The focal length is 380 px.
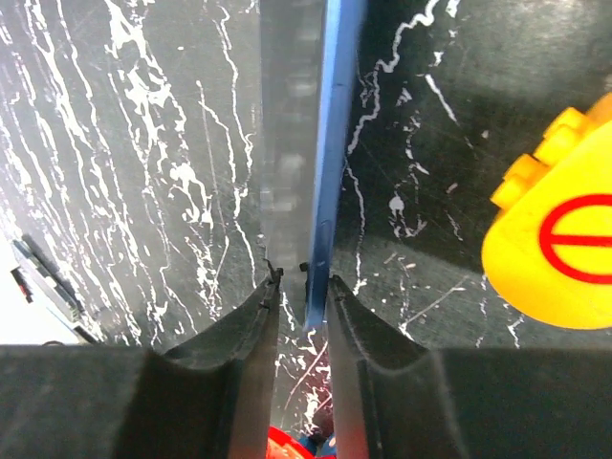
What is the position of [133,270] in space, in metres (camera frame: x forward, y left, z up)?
(0.355, 0.164, -0.035)

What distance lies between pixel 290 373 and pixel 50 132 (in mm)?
282

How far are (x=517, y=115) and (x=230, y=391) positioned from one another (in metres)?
0.109

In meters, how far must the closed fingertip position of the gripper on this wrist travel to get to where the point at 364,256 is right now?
0.039

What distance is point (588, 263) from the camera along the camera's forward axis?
0.088 meters

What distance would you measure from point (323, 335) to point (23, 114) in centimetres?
32.9

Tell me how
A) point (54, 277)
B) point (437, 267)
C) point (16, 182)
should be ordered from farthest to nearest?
point (54, 277) → point (16, 182) → point (437, 267)

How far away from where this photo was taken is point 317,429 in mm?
287

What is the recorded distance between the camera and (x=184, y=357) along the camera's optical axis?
71 mm

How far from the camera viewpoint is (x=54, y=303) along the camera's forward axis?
0.671 meters

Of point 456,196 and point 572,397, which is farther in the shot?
point 456,196

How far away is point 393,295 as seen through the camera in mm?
175

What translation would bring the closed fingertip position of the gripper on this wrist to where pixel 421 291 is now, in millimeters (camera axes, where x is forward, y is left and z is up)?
(15, -52, -6)

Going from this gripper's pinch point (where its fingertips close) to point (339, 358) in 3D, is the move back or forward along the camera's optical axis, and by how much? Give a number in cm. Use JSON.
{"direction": "back", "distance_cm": 5.0}

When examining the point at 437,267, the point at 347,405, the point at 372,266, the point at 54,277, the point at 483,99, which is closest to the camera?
the point at 347,405

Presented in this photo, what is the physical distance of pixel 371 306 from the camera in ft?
0.613

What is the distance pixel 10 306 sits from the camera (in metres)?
0.754

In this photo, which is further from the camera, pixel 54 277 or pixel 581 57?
pixel 54 277

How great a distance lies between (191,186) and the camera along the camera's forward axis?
0.752ft

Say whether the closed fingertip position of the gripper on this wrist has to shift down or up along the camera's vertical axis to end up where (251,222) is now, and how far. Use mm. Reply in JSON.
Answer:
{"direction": "up", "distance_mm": 26}

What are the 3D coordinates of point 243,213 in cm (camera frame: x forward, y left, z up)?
(21.2, 3.6, 1.1)

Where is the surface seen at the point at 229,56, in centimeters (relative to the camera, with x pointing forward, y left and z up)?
(16.4, 3.4, 7.7)

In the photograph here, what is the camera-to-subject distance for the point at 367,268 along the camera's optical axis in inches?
6.93

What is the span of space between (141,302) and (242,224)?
228 mm

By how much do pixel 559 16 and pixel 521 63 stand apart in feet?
0.042

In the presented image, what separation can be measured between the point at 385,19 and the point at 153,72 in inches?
5.30

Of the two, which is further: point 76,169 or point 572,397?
point 76,169
